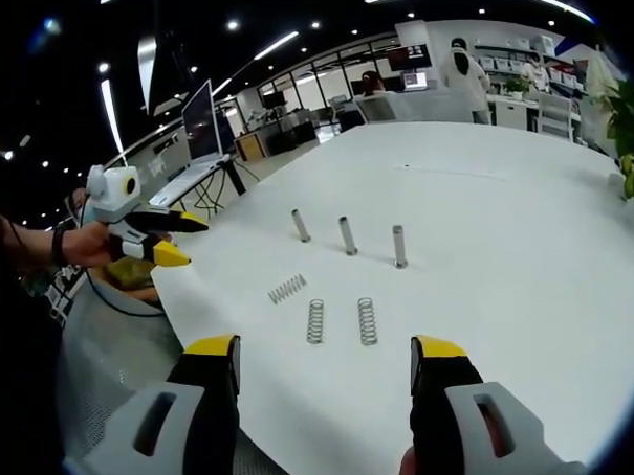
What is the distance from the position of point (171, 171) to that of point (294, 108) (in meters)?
3.530

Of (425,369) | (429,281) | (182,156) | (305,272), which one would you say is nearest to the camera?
(425,369)

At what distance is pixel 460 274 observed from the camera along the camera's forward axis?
223 mm

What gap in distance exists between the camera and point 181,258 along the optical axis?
0.755 feet

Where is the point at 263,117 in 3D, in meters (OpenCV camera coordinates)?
(-1.293, -2.891, 4.686)

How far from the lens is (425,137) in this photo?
0.673 metres

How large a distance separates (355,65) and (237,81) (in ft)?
10.587

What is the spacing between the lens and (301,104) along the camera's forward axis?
5.097 metres

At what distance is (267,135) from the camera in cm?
459.2

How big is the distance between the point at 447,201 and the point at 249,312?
37.0 cm

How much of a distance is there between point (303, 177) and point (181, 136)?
574.7 centimetres

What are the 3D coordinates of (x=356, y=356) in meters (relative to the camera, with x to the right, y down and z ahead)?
(0.039, 0.116, 0.193)

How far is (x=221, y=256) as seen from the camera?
0.430 meters

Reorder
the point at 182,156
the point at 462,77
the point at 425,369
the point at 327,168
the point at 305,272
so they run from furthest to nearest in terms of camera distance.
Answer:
the point at 182,156, the point at 462,77, the point at 327,168, the point at 305,272, the point at 425,369

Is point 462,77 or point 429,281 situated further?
point 462,77

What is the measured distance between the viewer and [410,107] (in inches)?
40.06

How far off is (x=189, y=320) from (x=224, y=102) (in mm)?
6350

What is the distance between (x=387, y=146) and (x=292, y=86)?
18.899ft

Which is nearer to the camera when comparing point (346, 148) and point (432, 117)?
point (346, 148)

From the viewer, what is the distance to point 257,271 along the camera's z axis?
352mm

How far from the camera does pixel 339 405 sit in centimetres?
15.6

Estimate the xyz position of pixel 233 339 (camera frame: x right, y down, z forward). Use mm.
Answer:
(-40, 48, 93)
